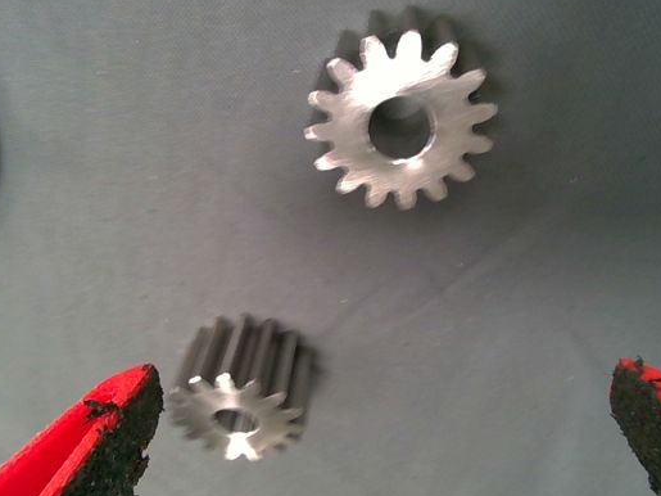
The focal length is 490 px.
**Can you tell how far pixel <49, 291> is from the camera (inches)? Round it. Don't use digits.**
seven inches

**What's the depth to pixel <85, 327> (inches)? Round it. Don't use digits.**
eight inches

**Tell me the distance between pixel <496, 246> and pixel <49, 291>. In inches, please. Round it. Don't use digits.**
six inches

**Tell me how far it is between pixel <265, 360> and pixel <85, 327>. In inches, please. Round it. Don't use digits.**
three inches

